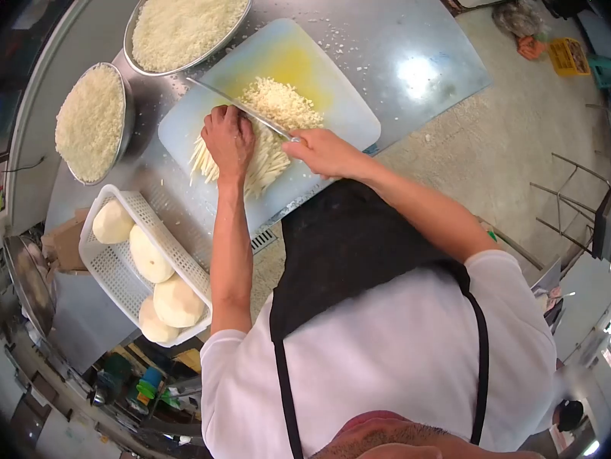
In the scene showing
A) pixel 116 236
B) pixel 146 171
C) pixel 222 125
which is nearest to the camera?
pixel 222 125

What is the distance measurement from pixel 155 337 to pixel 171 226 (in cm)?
33.8

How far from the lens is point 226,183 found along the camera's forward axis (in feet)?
1.282

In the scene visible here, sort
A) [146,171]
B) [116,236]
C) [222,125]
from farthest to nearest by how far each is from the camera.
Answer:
1. [146,171]
2. [116,236]
3. [222,125]

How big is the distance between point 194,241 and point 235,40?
20.00 inches

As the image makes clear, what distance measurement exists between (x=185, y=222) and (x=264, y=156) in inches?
11.61

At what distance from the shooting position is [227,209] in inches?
15.27

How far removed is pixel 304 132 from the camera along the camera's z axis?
1.186ft

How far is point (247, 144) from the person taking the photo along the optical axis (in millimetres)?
382

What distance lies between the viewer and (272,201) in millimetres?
494

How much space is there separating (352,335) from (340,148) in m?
0.249

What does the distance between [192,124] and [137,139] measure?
0.682 ft

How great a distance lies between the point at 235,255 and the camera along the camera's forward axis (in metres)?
0.388

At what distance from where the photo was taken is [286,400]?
16.8 cm

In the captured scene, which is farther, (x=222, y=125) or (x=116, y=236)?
(x=116, y=236)

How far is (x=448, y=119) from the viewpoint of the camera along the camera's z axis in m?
1.227

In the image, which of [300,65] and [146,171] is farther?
[146,171]

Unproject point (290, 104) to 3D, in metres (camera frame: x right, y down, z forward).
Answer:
(-0.030, -0.233, 0.396)

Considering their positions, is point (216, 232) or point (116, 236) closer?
point (216, 232)

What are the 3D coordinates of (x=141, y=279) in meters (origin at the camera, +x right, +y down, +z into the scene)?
(-0.554, 0.167, 0.643)

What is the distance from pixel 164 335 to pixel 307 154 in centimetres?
62.7

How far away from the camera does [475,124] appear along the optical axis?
1.212 metres

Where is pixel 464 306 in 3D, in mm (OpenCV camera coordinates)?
(149, 73, 175)
